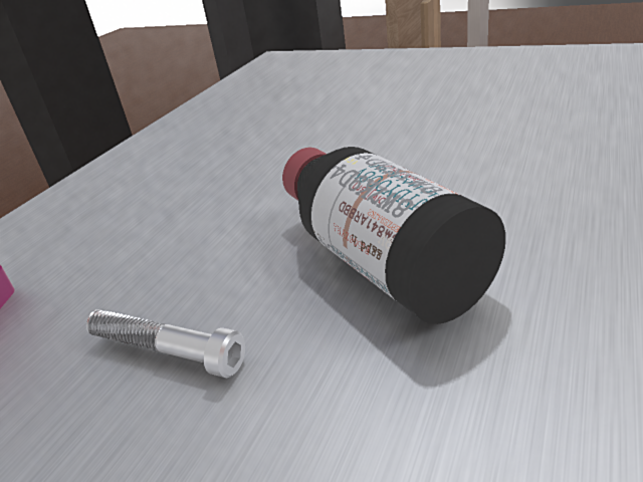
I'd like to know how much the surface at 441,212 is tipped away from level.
10°

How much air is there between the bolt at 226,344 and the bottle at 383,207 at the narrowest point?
0.057 m

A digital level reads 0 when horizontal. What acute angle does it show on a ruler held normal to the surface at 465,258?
0°

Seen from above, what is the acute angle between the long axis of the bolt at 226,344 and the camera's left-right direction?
23°

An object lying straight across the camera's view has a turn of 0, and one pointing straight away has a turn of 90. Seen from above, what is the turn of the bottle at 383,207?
57°

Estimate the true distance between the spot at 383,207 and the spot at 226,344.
0.082 m

